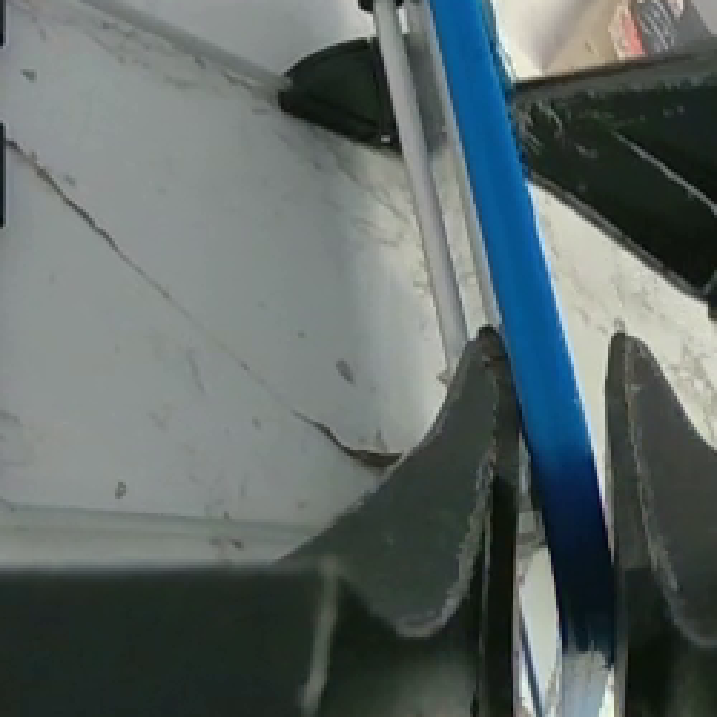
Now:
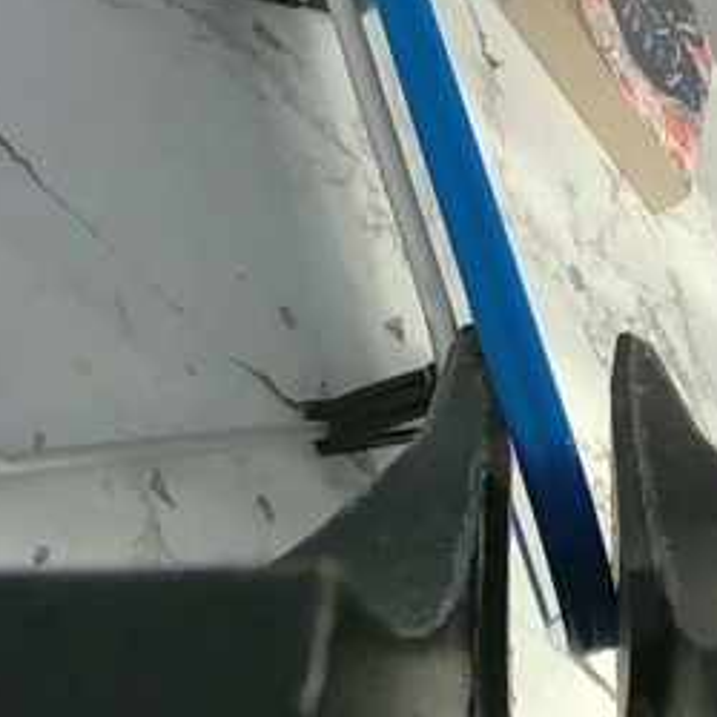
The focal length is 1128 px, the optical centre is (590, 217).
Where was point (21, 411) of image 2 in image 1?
[101, 460]
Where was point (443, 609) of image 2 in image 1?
on the gripper
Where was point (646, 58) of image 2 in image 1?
hidden
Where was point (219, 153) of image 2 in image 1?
[279, 219]
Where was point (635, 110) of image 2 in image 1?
hidden
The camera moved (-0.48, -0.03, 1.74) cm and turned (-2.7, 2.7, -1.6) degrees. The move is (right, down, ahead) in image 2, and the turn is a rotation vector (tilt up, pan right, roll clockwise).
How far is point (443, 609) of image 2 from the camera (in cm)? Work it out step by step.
Same point in image 1: it moves with the camera, so can't triangulate
Depth by eye ≈ 6.8 cm
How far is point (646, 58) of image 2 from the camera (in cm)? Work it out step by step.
Same point in image 1: hidden, so can't triangulate
Depth by eye ≈ 58.6 cm
